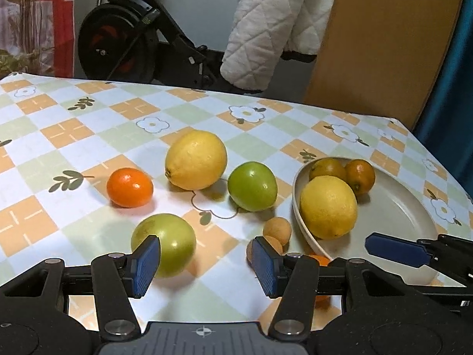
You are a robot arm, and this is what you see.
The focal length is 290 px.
From the image, the width of the bright orange at (128, 185) is estimated at 4.1 centimeters.
Seen from the camera, of the green fruit at (175, 234) and the lemon at (327, 203) the further one is the lemon.
